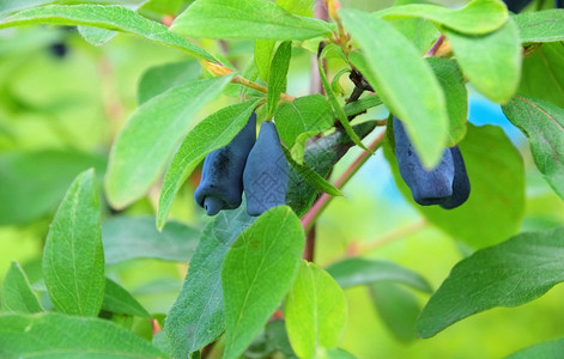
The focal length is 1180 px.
Input: Okay, and how long is the elongated blue berry @ (225, 172)?
Output: 0.021 m
Input: Hey, how wide's the leaf stem @ (340, 183)?
Output: 0.002 m
Input: which one is more distant the leaf stem @ (340, 183) or the elongated blue berry @ (225, 172)
(1) the leaf stem
(2) the elongated blue berry
Output: 1
